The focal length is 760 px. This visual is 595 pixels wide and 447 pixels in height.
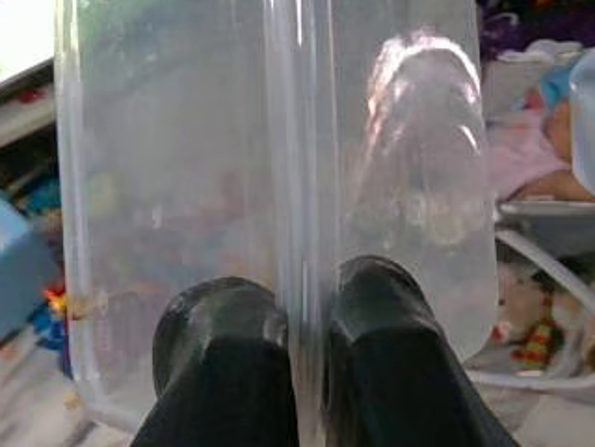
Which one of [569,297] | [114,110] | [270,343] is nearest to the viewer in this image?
[270,343]

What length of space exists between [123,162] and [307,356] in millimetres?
66

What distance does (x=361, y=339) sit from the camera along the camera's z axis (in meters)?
0.077

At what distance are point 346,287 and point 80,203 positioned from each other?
71mm

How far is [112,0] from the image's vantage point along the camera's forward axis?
0.473 feet

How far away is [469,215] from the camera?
0.484 ft

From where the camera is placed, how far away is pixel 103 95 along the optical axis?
0.471 ft

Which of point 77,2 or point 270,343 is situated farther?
point 77,2

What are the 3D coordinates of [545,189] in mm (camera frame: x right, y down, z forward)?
(291, -40, 921)

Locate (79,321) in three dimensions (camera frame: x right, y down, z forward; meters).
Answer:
(-0.040, 0.018, 0.137)

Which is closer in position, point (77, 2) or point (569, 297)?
point (77, 2)

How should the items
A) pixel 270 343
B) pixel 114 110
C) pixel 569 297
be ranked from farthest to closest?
pixel 569 297
pixel 114 110
pixel 270 343

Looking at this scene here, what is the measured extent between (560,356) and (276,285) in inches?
41.27

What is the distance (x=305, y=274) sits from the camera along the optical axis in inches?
3.65

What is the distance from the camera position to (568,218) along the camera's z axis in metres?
1.070

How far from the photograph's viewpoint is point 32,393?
4.546 ft

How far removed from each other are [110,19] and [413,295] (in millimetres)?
88

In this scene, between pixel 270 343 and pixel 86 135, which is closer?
pixel 270 343

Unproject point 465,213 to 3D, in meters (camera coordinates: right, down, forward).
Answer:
(0.032, -0.002, 0.147)

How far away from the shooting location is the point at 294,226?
9.4 centimetres

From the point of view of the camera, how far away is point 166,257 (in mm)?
133

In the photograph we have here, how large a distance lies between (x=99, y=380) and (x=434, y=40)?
0.086 metres
